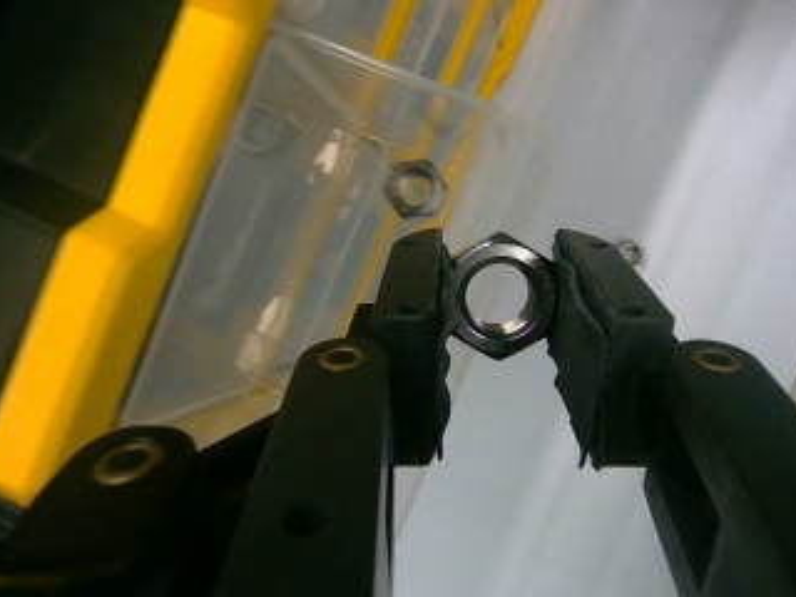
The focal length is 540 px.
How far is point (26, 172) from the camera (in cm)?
12.9
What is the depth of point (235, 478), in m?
0.071
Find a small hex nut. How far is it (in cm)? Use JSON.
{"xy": [496, 339], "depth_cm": 10.7}
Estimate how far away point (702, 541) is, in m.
0.068
